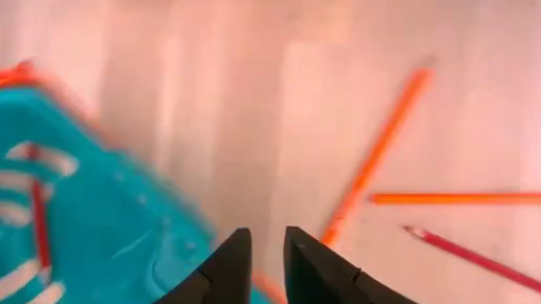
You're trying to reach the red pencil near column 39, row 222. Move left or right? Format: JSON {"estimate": "left"}
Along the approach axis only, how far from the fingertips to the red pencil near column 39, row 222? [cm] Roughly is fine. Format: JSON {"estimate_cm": 14}
